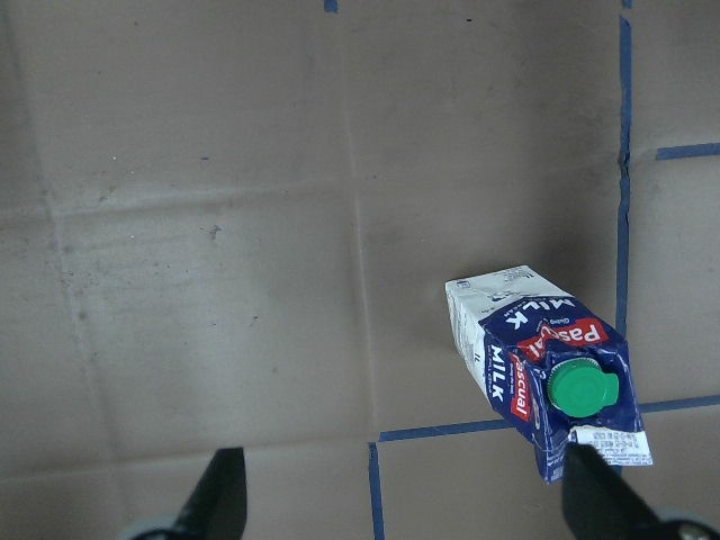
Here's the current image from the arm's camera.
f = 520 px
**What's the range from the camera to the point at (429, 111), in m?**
Depth: 0.431m.

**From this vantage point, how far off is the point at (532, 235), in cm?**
Looks like 45.7cm.

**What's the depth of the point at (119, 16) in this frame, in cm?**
Roughly 40.5cm.

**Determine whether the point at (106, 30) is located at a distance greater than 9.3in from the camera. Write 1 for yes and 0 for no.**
1

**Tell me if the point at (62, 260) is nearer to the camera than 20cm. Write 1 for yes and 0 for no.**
0

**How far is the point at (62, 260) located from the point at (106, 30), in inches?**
It comes to 7.5in.

